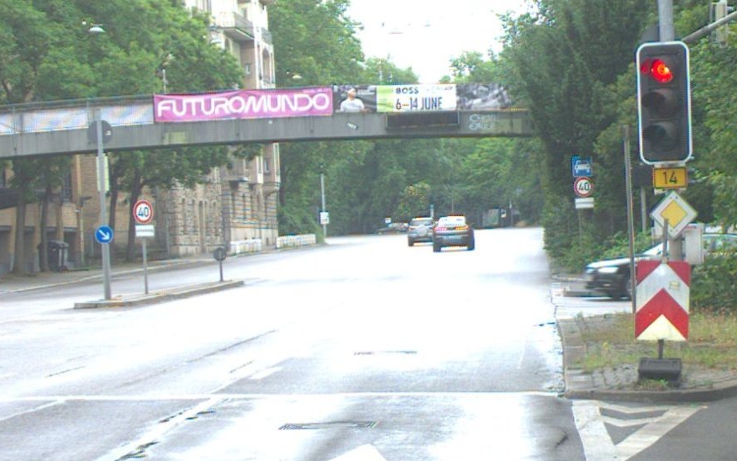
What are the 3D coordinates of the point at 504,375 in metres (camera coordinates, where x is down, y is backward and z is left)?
(1.53, -30.53, -1.45)

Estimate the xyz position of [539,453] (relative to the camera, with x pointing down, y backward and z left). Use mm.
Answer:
(1544, -20022, -1190)

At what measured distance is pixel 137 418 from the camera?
24.0m

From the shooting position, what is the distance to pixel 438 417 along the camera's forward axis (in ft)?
77.5

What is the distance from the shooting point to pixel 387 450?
20673 millimetres

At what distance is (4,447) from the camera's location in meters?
21.2

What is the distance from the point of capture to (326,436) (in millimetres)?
21889

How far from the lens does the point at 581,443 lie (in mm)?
20837

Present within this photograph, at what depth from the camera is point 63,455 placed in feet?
66.9

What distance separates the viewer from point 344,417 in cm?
2362

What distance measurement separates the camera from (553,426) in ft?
73.9
